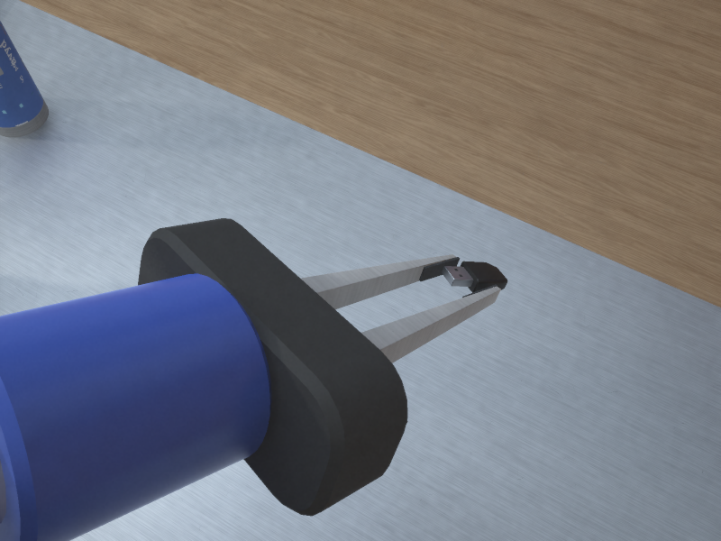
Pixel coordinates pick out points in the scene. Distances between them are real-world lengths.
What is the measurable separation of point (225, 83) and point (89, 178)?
39.58 inches

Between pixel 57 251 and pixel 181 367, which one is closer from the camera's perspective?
pixel 181 367

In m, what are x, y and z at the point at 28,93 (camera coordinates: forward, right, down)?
(0.676, -0.341, -0.182)

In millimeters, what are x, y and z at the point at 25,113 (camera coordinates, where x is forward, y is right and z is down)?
(684, -347, -163)

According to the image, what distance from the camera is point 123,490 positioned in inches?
7.08

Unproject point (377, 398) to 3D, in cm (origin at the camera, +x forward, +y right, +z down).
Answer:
(20.7, 0.5, 4.0)

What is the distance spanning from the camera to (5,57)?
634 mm

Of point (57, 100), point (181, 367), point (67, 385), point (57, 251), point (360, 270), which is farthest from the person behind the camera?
point (57, 100)

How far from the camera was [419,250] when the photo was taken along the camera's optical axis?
628mm

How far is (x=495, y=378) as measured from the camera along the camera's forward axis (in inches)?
22.08

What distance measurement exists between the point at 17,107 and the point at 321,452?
622 mm

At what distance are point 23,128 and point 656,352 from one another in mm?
662

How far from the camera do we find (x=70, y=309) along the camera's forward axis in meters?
0.190

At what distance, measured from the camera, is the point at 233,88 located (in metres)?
1.599

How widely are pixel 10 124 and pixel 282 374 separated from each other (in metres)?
0.614

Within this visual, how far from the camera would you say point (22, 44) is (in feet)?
2.549

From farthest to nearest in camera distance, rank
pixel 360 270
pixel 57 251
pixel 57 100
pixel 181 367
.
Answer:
pixel 57 100 → pixel 57 251 → pixel 360 270 → pixel 181 367

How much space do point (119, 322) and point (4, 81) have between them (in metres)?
0.572

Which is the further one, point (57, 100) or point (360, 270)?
point (57, 100)

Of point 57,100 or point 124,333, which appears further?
point 57,100

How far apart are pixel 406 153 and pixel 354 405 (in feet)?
4.369

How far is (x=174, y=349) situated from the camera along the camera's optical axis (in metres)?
0.191

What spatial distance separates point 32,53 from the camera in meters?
0.769
